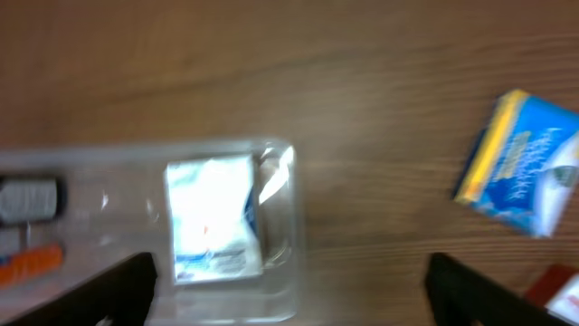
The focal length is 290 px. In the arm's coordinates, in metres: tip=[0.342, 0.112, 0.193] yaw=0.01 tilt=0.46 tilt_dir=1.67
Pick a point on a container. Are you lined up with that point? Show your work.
Container: pixel (113, 225)
Where the gripper would land: (296, 201)
Offset right in the picture ≈ -0.196 m
Offset up in the picture ≈ -0.028 m
Picture right, in the arm's axes = (cos(yaw), sin(yaw)) = (cos(0.01), sin(0.01)) = (1.000, 0.010)
Picture up, in the arm's axes = (-sin(yaw), cos(yaw)) = (-0.010, 1.000)
Move = offset right * picture right + offset up * picture up = -0.196 * (1.000, 0.010) + (-0.028) * (-0.010, 1.000) = (-0.196, -0.030) m
New position = tip + move = (0.342, 0.112) + (-0.196, -0.030) = (0.146, 0.082) m
Length of the move = sqrt((-0.196)^2 + (-0.030)^2) = 0.198 m
Lined up (within 0.02 m)? 0.198 >= 0.02, so no
